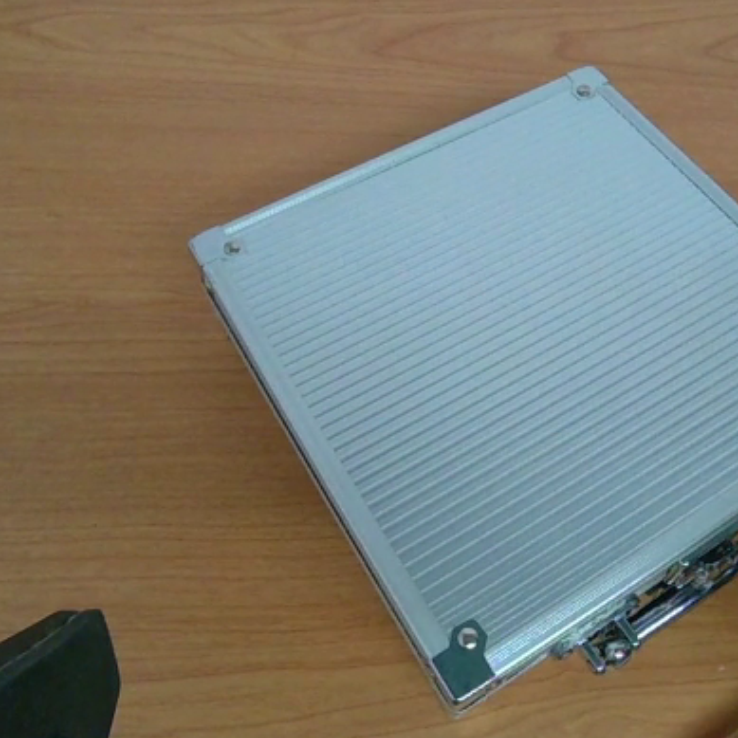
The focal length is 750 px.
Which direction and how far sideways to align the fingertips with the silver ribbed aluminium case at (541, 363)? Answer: Looks like 3.2 centimetres to the right.
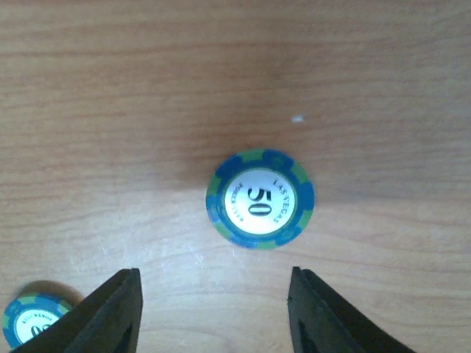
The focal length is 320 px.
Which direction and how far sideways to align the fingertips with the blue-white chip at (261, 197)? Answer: Looks like 1.7 centimetres to the right.
